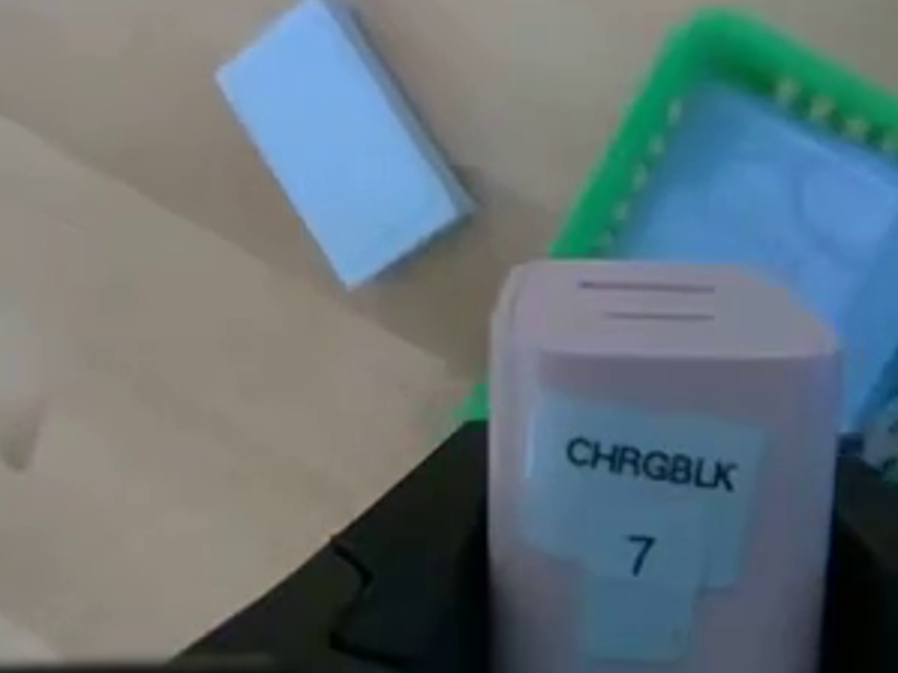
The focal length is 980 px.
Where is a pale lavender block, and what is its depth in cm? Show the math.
Location: (343, 142)
Opposite edges: (270, 23), (414, 253)
Size in pixels = sqrt((414 - 270)^2 + (253 - 23)^2) = 271 px
Physical size: about 6.4 cm
Distance from the camera = focal length * physical size / size in pixels = 980 * 6.4 / 271 = 23.1 cm
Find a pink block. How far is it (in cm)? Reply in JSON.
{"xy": [659, 524], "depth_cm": 7.1}
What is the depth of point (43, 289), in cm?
27.5
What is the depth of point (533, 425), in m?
0.070
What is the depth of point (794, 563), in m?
0.072
